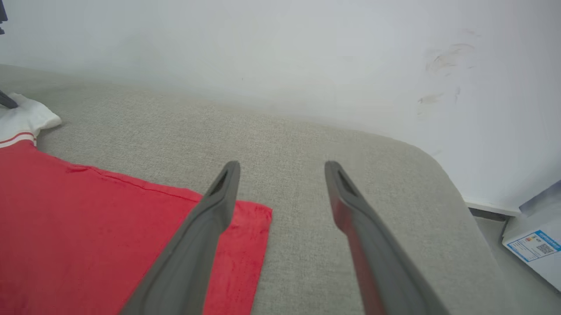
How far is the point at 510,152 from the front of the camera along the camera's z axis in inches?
21.06

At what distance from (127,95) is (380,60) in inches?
19.08

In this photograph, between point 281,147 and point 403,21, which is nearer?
point 281,147

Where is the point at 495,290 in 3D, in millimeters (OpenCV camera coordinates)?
(237, 148, 216)

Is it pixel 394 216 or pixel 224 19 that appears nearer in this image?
pixel 394 216

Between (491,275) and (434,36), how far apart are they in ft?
1.334

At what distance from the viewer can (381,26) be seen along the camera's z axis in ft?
1.314

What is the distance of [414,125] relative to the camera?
1.728ft

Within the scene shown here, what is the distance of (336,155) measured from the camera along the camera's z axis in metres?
0.318

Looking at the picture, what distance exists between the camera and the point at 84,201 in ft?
0.666

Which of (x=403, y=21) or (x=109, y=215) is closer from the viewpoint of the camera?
(x=109, y=215)

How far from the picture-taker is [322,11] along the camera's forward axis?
400 millimetres

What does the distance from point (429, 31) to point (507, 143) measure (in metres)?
0.386

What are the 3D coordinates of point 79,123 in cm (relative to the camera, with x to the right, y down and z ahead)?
(-26.9, -4.3, 28.0)

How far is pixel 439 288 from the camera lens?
0.678ft

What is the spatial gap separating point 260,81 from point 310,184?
1.091 feet

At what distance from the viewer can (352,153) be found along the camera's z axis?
1.078 ft
